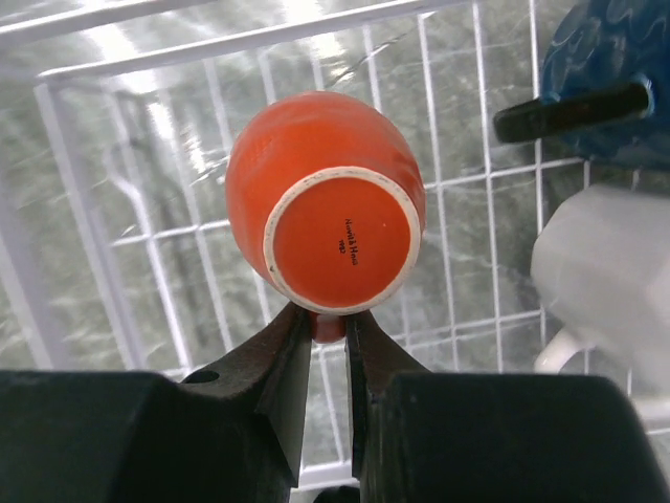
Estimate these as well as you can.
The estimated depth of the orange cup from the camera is 93 millimetres.
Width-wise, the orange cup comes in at 53 millimetres.
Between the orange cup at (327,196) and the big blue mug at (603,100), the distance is 115 millimetres.
